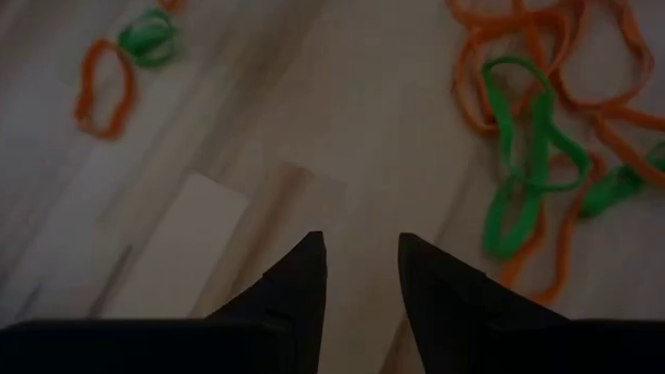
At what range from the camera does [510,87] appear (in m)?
0.171

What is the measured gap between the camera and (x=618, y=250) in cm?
14.1

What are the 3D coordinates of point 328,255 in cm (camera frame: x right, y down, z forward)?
(-0.2, 3.2, 16.4)

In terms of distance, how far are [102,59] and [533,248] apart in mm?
280

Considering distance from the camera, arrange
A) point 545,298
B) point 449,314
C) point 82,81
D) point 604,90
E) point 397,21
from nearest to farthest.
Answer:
point 449,314 → point 545,298 → point 604,90 → point 397,21 → point 82,81

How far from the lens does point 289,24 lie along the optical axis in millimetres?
211

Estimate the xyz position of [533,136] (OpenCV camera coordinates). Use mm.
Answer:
(92, -23, 157)

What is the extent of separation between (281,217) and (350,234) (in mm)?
36

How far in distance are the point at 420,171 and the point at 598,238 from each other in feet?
0.258

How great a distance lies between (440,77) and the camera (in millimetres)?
181

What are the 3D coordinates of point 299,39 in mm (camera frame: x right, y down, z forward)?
(-20, -88, 206)

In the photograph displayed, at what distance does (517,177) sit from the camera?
0.501 feet

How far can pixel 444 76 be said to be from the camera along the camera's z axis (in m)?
0.180

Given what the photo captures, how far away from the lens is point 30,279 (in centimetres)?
19.2

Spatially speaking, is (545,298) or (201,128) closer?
(545,298)

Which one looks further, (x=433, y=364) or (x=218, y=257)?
(x=218, y=257)

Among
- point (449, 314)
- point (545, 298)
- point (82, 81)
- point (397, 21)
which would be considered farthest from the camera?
point (82, 81)

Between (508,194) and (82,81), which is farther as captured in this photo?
(82,81)

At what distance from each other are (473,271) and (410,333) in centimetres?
8.1

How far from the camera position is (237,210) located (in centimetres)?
18.0

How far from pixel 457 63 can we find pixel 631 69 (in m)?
0.079

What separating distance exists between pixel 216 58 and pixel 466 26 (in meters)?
0.146

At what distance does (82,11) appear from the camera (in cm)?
25.2
